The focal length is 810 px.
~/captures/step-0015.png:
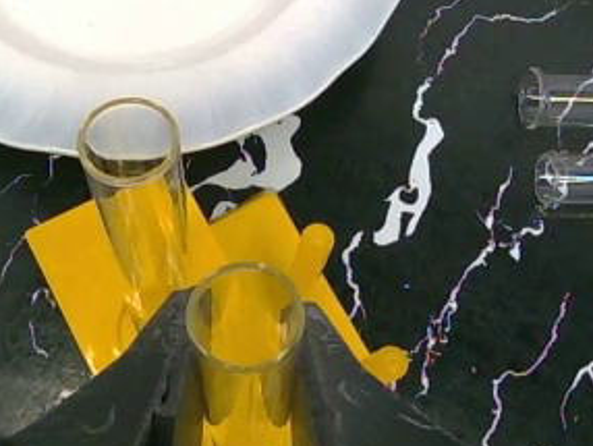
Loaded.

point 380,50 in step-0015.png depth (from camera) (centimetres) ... 30.4
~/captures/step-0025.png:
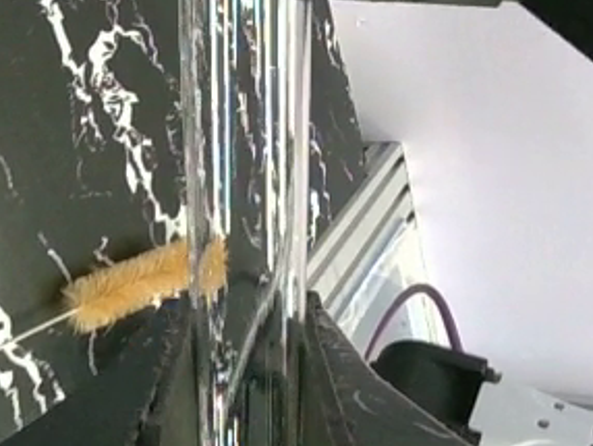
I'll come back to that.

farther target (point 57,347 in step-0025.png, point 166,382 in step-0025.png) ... point 57,347 in step-0025.png
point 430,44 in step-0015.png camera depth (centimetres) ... 30.7
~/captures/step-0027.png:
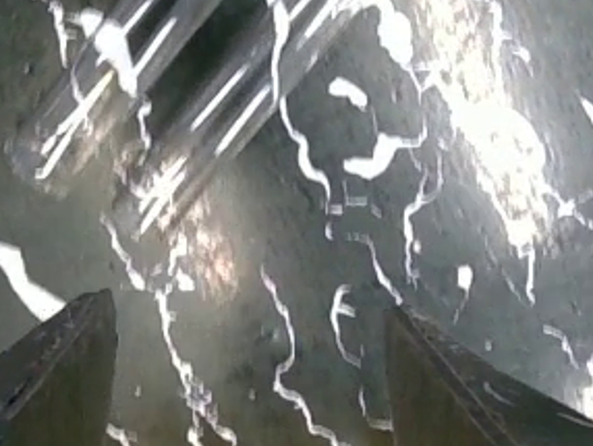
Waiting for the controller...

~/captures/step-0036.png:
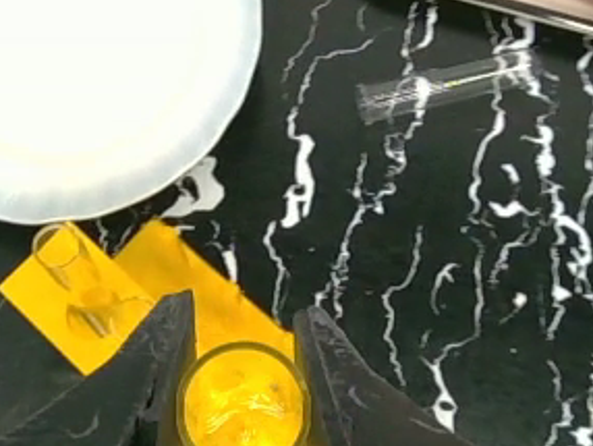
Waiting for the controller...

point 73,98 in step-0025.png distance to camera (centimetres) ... 38.9
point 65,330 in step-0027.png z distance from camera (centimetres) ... 12.1
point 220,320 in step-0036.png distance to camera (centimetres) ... 38.4
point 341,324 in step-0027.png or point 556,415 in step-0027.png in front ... point 556,415 in step-0027.png
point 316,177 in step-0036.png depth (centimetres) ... 42.5
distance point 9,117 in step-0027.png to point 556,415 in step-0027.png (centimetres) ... 17.0
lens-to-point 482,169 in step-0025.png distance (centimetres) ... 72.6
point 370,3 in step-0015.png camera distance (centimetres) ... 26.1
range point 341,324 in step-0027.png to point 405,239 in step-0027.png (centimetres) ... 3.3
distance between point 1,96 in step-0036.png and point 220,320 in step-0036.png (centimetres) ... 16.9
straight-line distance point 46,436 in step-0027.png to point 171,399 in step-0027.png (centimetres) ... 15.9
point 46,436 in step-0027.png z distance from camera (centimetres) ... 9.8
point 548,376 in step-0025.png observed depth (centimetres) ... 81.8
